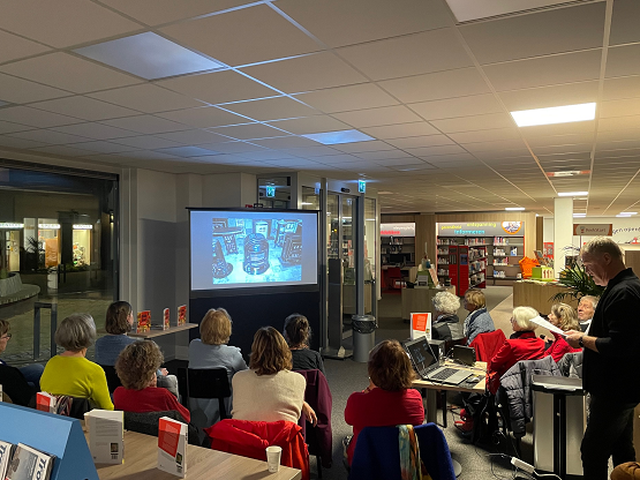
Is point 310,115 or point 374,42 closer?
point 374,42

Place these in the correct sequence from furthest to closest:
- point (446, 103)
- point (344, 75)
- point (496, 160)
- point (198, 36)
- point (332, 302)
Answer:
point (332, 302) > point (496, 160) > point (446, 103) > point (344, 75) > point (198, 36)

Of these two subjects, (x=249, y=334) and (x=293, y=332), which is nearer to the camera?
(x=293, y=332)

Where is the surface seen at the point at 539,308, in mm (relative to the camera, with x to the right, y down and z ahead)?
(4705, 1474, 10818)

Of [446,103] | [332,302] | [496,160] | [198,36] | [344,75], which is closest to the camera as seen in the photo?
[198,36]

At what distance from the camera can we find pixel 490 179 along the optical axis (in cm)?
881

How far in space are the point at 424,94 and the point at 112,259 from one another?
18.0 feet

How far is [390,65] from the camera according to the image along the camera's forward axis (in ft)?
9.46

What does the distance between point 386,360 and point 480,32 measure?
1.71 m

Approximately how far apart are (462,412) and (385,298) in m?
10.6

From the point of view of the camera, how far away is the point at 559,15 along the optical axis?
2264 mm

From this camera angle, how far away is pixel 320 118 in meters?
4.25

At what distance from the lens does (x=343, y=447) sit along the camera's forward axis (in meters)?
4.21

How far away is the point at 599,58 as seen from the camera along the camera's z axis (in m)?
2.80

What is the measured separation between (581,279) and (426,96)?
4229mm

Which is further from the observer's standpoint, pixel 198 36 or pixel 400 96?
pixel 400 96

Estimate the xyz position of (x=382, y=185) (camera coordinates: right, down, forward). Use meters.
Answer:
(1.21, -1.07, 9.82)

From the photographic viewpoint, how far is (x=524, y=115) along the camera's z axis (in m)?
4.15

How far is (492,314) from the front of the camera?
12.5m

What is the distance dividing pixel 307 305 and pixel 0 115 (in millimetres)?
4724

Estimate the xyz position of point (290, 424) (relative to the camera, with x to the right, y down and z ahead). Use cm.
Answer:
(-15, 93, 252)

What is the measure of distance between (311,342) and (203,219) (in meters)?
2.56

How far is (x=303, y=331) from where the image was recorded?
4.05 metres
